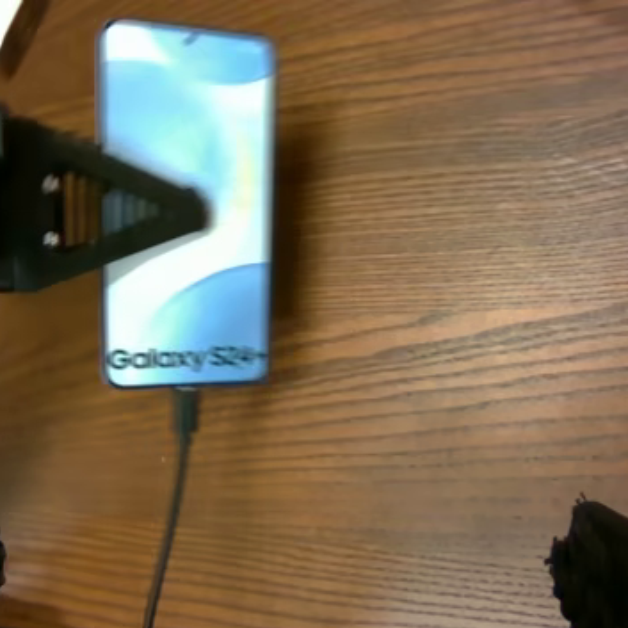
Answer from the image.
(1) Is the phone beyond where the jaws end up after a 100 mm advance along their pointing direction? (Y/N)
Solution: Y
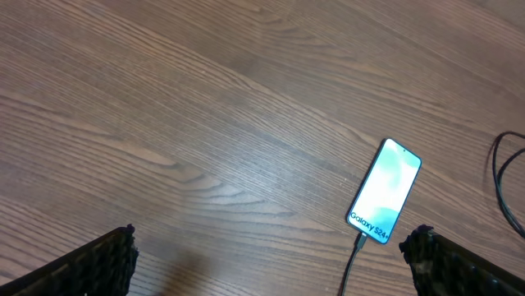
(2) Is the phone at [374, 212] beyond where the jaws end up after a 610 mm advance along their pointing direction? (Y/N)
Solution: N
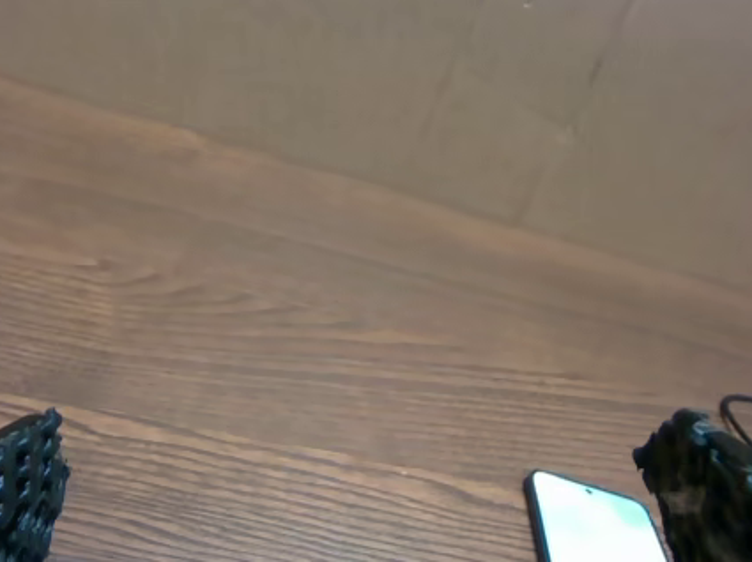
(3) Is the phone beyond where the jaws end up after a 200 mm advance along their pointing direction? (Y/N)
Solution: N
